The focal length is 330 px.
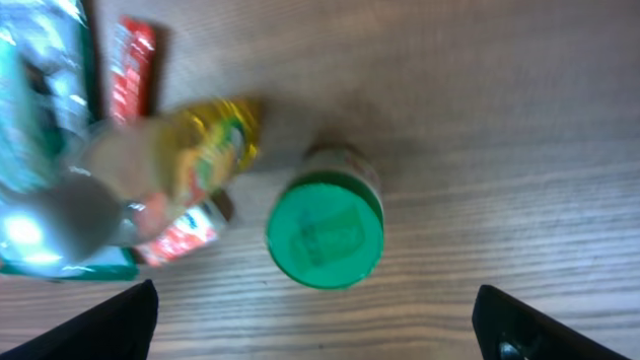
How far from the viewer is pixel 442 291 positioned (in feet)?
0.91

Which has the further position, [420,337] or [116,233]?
[420,337]

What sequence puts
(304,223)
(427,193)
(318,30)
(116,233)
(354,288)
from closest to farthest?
1. (116,233)
2. (304,223)
3. (318,30)
4. (427,193)
5. (354,288)

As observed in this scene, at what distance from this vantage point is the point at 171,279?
0.31m

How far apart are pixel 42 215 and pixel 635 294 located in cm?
37.3

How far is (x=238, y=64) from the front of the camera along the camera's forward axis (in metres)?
0.24

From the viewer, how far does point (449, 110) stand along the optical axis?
22.9 centimetres

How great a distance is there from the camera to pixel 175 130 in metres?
0.16

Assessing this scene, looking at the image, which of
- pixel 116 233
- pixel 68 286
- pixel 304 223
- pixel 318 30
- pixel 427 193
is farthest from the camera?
pixel 68 286

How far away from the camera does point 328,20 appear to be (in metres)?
0.22

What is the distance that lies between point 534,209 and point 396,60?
0.15 meters

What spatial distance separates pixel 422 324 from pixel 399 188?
130mm

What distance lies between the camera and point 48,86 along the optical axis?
247mm

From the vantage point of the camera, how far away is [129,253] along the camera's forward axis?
0.30 metres

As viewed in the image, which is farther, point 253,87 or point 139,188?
point 253,87

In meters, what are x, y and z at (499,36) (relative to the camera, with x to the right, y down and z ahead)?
(0.115, -0.092, 0.211)

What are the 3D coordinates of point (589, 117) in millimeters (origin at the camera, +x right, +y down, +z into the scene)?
(180, -42, 219)

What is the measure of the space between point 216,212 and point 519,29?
0.25 meters

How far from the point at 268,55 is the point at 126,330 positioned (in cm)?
20.0

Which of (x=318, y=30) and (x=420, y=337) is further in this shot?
(x=420, y=337)

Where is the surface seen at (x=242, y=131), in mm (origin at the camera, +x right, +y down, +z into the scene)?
(-54, -34, 229)

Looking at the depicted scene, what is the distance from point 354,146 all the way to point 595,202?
6.99 inches

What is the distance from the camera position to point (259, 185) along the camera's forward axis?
267 millimetres
